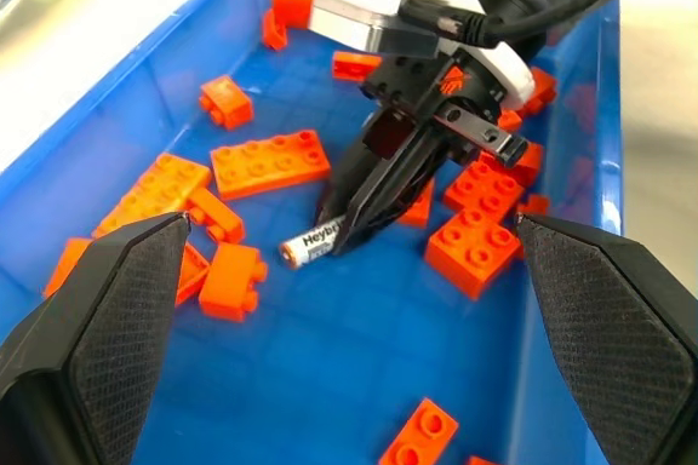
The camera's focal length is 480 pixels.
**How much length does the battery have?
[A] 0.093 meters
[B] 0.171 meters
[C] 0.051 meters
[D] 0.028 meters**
[D] 0.028 meters

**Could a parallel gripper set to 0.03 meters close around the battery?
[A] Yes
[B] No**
[A] Yes

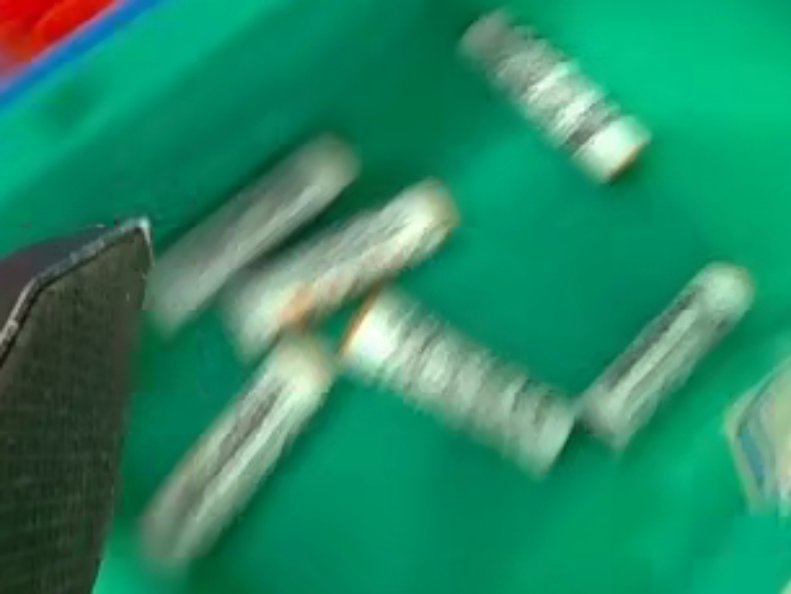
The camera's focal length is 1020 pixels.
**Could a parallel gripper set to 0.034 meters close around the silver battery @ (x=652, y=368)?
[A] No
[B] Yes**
[B] Yes

